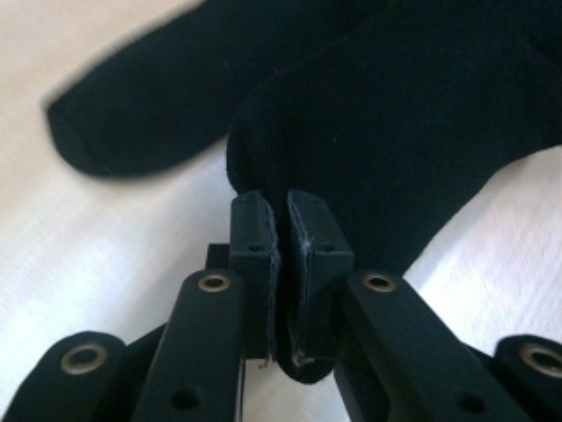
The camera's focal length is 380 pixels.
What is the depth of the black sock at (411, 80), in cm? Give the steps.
True span ~ 7.6 cm
Endpoints: (367, 21), (486, 180)
Span in the image = sqrt((486 - 367)**2 + (180 - 21)**2) = 199 px
Distance from the camera = focal length * true span / span in the image = 380 * 7.6 / 199 = 14.5 cm
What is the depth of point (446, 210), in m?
0.139
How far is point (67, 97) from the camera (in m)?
0.174
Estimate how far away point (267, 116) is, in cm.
11.6
